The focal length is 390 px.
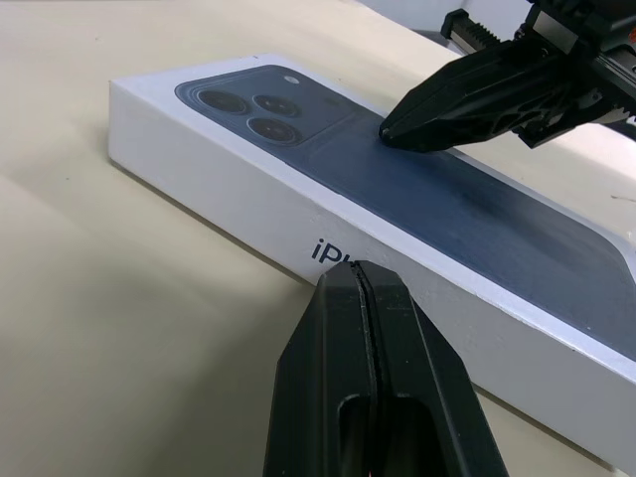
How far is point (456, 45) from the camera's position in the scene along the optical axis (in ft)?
0.596

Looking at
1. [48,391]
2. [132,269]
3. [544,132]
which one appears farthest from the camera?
[544,132]

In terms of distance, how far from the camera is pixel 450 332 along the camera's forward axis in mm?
100

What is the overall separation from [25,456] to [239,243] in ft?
0.220

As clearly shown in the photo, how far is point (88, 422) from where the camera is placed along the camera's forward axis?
7.3 cm

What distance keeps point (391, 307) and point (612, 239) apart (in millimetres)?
135

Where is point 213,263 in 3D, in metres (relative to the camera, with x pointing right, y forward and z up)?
(-0.028, 0.106, -0.006)

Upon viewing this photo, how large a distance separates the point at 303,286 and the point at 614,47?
0.435 ft

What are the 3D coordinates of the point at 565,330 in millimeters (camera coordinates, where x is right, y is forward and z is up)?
(60, 93, -22)

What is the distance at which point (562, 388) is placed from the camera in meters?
0.095

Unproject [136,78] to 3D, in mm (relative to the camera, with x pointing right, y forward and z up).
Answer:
(-55, 117, 49)

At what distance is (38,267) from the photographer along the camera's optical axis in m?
0.093

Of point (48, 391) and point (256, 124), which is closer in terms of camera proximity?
point (48, 391)

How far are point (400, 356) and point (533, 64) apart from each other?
130 mm

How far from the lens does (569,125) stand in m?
0.161

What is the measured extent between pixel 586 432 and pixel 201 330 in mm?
100

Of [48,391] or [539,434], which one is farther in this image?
[539,434]

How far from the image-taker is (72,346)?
0.083m

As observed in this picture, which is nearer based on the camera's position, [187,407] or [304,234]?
[187,407]

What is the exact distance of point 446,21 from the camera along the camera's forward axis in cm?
18.2

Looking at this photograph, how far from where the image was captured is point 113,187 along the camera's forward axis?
0.119 m

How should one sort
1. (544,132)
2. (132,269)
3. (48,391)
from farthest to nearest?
(544,132)
(132,269)
(48,391)
